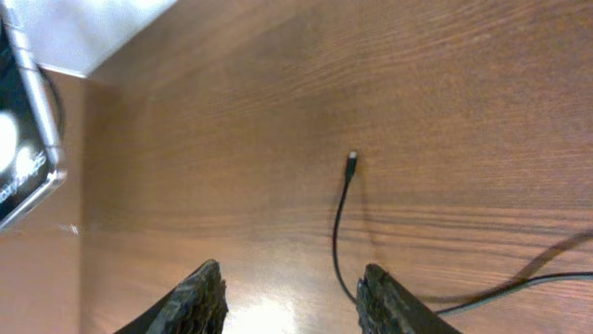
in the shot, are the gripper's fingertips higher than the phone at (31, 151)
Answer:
no
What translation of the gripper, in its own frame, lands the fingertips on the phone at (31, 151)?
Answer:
left 14.0 centimeters, up 1.2 centimeters and forward 7.4 centimeters
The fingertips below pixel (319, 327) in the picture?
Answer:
no
